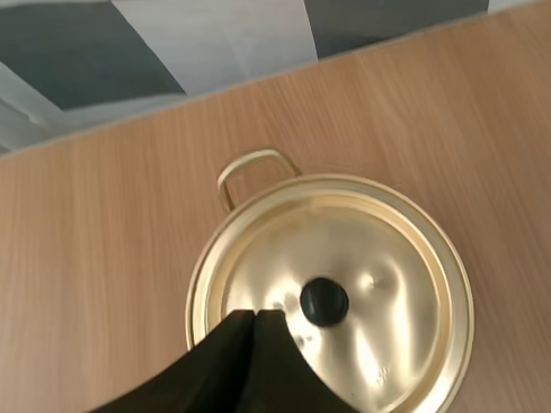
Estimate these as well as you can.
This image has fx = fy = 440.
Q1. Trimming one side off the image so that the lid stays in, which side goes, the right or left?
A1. left

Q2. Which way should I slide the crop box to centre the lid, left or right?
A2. right

